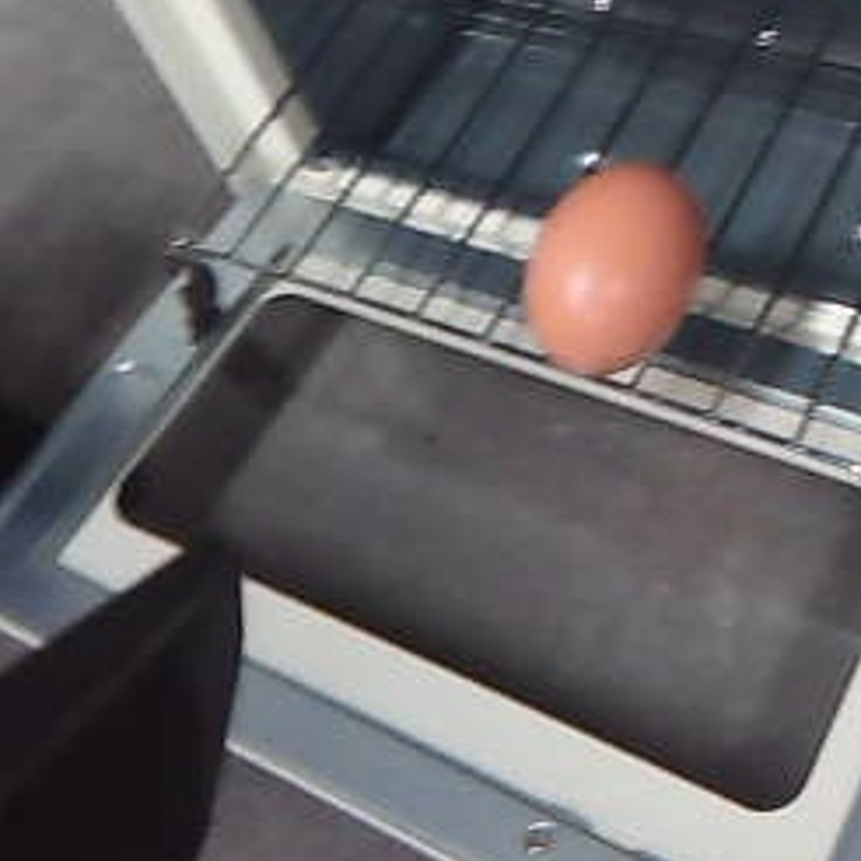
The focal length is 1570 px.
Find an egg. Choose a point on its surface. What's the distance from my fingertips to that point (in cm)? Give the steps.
Where the fingertips would meet: pixel (596, 580), depth ≈ 12.3 cm
Egg: pixel (614, 267), depth ≈ 40.9 cm
Ahead = object depth − fingertip depth = 40.9 − 12.3 = 28.6 cm
Right of the fingertips ≈ 0.7 cm
Down from the fingertips ≈ -1.2 cm
Straight-line distance = √(ahead² + right² + down²) = √(28.6² + 0.7² + (-1.2)²) = 28.6 cm
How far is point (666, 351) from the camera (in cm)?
47.3
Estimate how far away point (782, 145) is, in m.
0.514
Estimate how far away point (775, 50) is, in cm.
52.9
